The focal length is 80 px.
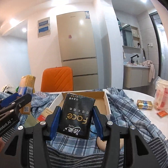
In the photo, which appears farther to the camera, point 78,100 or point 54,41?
point 54,41

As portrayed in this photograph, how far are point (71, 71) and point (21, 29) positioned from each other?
276.8cm

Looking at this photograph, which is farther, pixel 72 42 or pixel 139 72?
pixel 139 72

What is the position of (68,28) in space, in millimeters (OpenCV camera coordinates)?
(-205, -820, 950)

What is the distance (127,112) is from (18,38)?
3851mm

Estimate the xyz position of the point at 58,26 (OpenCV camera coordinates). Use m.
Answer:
(-0.365, -0.880, 0.924)

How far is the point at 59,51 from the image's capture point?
150.0cm

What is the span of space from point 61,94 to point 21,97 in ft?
1.020

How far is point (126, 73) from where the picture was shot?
1324mm

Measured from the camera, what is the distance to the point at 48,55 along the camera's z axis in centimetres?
150.8

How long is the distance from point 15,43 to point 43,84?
3026 mm

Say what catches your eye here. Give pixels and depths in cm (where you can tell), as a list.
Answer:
- tall beige fridge (77, 43): 103.2 cm
- black soft tissue pack (77, 116): 10.0 cm
- white round table (154, 116)

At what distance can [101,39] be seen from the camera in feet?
4.671

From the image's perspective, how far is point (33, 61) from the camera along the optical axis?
1.516 metres

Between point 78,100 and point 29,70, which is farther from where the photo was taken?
point 29,70

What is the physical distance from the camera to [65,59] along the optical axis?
109.1cm

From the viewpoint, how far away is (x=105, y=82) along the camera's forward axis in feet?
5.322

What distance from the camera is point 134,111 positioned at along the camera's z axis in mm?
248
